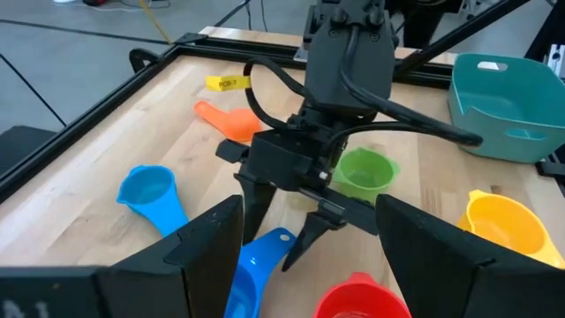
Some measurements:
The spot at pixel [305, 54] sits 634 mm from the camera.
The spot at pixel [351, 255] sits 324 mm from the camera.
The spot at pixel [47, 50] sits 2711 mm from the camera.
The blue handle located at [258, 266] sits 262 mm from the camera.
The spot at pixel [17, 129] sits 1824 mm from the camera.
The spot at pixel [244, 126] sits 460 mm from the camera.
